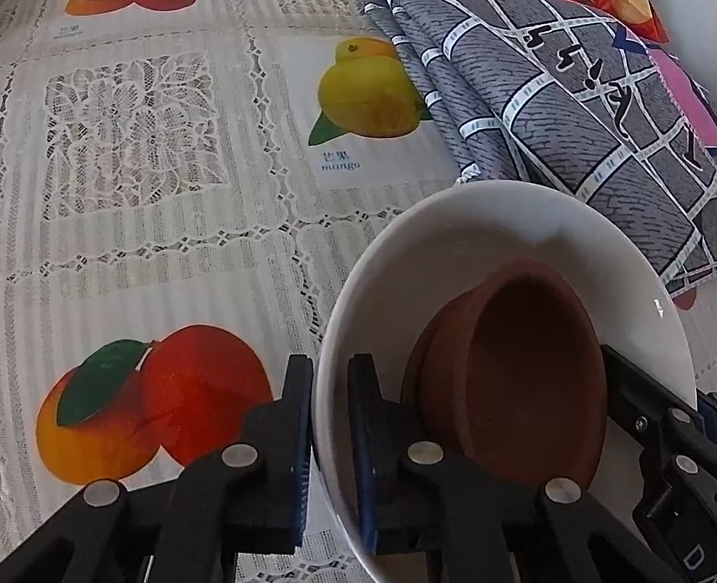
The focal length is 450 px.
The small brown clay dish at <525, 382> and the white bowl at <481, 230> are 4.8 cm apart.
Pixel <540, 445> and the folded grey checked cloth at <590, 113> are 12.4 cm apart.
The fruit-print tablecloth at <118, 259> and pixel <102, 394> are 5.0 cm apart.
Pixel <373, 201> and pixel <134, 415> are 12.3 cm apart.
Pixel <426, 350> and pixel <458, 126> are 11.9 cm apart.
